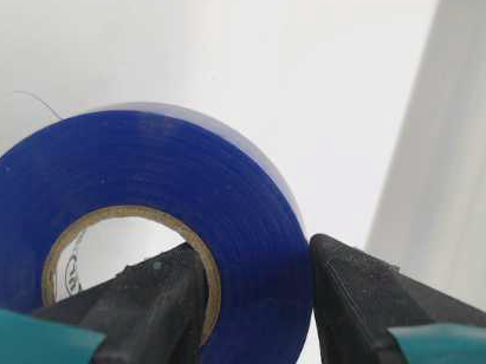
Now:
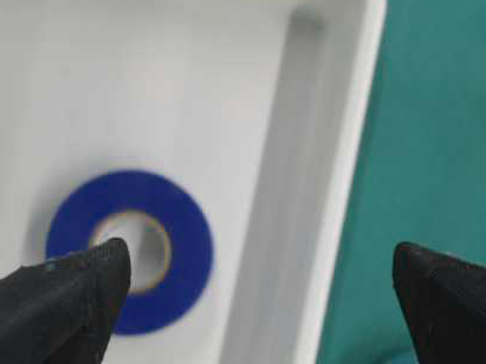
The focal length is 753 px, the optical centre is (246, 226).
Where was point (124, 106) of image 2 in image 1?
[183, 26]
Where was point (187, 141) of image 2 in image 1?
[280, 91]
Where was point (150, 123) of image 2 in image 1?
[223, 57]
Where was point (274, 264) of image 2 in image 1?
hidden
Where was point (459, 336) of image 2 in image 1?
on the gripper
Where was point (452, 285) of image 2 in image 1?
on the gripper
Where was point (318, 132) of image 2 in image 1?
out of view
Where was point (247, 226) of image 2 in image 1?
[364, 236]
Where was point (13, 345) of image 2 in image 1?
on the gripper
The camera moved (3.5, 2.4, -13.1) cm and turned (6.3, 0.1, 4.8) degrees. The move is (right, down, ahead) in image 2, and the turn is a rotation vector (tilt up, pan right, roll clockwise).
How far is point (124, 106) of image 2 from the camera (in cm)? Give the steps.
Match in image 1: (183, 26)
Lens distortion: small
With the camera's turn undone = (183, 26) rotated by (-6.3, -0.1, -4.8) degrees = (170, 118)
Parallax in x = 170 - 124 = 46 px
Pixels from centre = 170 - 246 = -76 px
Depth = (focal length × move right - pixels from centre × move ahead) / parallax = (753 × 3.5 - (-76) × (-13.1)) / 46 = (2635.5 - 995.6) / 46 = 1639.9 / 46 = 35.6 cm
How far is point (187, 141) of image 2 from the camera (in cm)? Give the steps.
Match in image 1: (280, 91)
Lens distortion: small
With the camera's turn undone = (280, 91) rotated by (-6.3, -0.1, -4.8) degrees = (270, 173)
Parallax in x = 270 - 187 = 83 px
Pixels from centre = 270 - 246 = 24 px
Depth = (focal length × move right - pixels from centre × move ahead) / parallax = (753 × 3.5 - 24 × (-13.1)) / 83 = (2635.5 - (-314.4)) / 83 = 2949.9 / 83 = 35.5 cm
